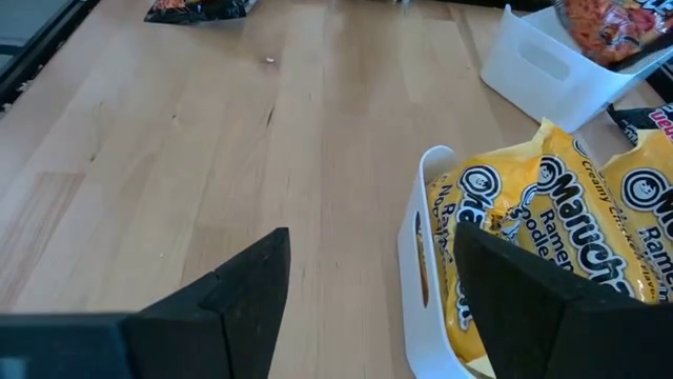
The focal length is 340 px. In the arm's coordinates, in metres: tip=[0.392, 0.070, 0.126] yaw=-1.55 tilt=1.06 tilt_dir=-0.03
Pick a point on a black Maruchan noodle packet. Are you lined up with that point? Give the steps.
Black Maruchan noodle packet: pixel (636, 119)
Spot straight below the gripper: (334, 357)
Gap right in the image ≈ 0.321 m
Gap up in the image ≈ 0.232 m
Image right, in the arm's axes = (cos(yaw), sin(yaw)) = (cos(-1.55), sin(-1.55)) = (0.021, -1.000)
Image up, in the arm's axes = (-sin(yaw), cos(yaw)) = (1.000, 0.021)
Move = gap right * image right + gap up * image up = 0.321 * (0.021, -1.000) + 0.232 * (1.000, 0.021) = (0.239, -0.316) m
Target = tip + move = (0.392, 0.070) + (0.239, -0.316) = (0.631, -0.246) m
Length of the move = sqrt(0.239^2 + (-0.316)^2) = 0.396 m
Lined up (within 0.02 m)? 0.396 >= 0.02, so no
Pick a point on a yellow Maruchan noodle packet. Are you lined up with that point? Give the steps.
Yellow Maruchan noodle packet: pixel (573, 233)
Spot straight below the gripper: (334, 357)
Gap right in the image ≈ 0.118 m
Gap up in the image ≈ 0.040 m
Image right, in the arm's axes = (cos(yaw), sin(yaw)) = (cos(-1.55), sin(-1.55)) = (0.021, -1.000)
Image up, in the arm's axes = (-sin(yaw), cos(yaw)) = (1.000, 0.021)
Move = gap right * image right + gap up * image up = 0.118 * (0.021, -1.000) + 0.040 * (1.000, 0.021) = (0.042, -0.117) m
Target = tip + move = (0.392, 0.070) + (0.042, -0.117) = (0.434, -0.047) m
Length of the move = sqrt(0.042^2 + (-0.117)^2) = 0.124 m
Lined up (within 0.02 m)? 0.124 >= 0.02, so no
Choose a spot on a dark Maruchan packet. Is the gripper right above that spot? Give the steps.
Dark Maruchan packet: pixel (620, 31)
Spot straight below the gripper: (334, 357)
Gap right in the image ≈ 0.256 m
Gap up in the image ≈ 0.256 m
Image right, in the arm's axes = (cos(yaw), sin(yaw)) = (cos(-1.55), sin(-1.55)) = (0.021, -1.000)
Image up, in the arm's axes = (-sin(yaw), cos(yaw)) = (1.000, 0.021)
Move = gap right * image right + gap up * image up = 0.256 * (0.021, -1.000) + 0.256 * (1.000, 0.021) = (0.261, -0.251) m
Target = tip + move = (0.392, 0.070) + (0.261, -0.251) = (0.653, -0.181) m
Length of the move = sqrt(0.261^2 + (-0.251)^2) = 0.362 m
Lined up (within 0.02 m)? 0.362 >= 0.02, so no
